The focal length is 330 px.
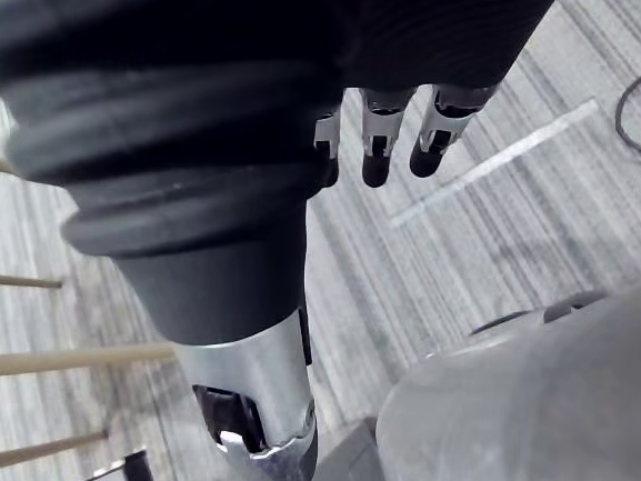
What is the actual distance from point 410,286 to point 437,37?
483 mm

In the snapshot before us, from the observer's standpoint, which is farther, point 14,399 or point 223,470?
point 14,399

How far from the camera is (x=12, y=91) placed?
42 mm

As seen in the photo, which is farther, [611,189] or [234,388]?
[611,189]

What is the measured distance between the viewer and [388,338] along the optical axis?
0.528 meters

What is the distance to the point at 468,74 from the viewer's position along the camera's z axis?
0.298 feet

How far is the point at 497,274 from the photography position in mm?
476

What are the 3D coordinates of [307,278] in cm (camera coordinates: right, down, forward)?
(-2.3, 6.9, 60.8)

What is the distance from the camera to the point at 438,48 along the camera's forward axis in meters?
0.075

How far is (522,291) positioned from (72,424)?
1069 millimetres

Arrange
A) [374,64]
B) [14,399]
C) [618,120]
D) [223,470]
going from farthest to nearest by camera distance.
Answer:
1. [14,399]
2. [223,470]
3. [618,120]
4. [374,64]

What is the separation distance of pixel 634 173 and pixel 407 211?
291 millimetres

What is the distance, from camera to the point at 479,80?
0.316 feet

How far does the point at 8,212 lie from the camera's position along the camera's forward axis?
1.085m

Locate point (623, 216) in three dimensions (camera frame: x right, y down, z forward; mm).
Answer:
(389, -31, 426)

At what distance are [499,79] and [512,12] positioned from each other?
0.035 metres

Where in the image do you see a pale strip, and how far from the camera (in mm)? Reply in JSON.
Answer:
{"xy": [498, 160], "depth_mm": 498}

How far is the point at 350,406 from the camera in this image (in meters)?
0.538
